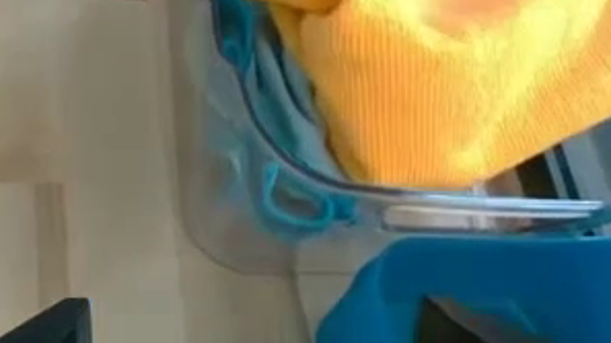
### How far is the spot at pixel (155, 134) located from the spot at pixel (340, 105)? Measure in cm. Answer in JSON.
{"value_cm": 9.9}

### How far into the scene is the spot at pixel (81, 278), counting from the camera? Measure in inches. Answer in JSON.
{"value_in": 9.8}

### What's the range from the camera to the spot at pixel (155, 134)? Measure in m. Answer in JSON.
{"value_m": 0.289}

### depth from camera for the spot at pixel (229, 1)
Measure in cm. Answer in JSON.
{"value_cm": 25.7}

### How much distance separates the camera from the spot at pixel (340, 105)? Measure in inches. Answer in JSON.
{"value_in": 8.9}

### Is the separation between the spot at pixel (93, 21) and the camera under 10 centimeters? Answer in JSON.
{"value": false}

